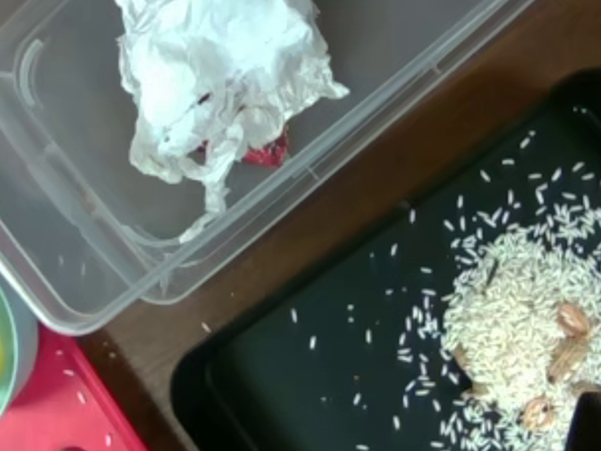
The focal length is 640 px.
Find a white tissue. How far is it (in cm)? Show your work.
Location: (222, 42)
Edge pixels: (129, 90), (313, 18)
Size in the image = √((313 - 129)² + (90 - 18)²) = 198 px
Physical size ≈ 9.9 cm
Depth = focal length × physical size / size in the image = 640 × 9.9 / 198 = 32.0 cm
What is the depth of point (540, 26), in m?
0.337
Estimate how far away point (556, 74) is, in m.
0.335
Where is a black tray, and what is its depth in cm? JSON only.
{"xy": [275, 424], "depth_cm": 34.9}
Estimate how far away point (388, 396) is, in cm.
33.9
